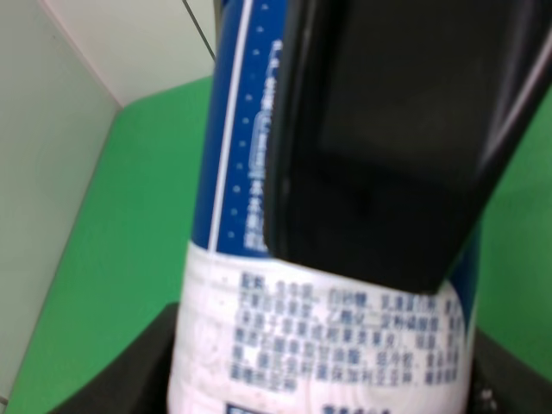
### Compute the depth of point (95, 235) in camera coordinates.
Around 0.517 meters.

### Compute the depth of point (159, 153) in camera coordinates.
Around 0.563 meters.

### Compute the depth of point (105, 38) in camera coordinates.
Around 0.620 meters.

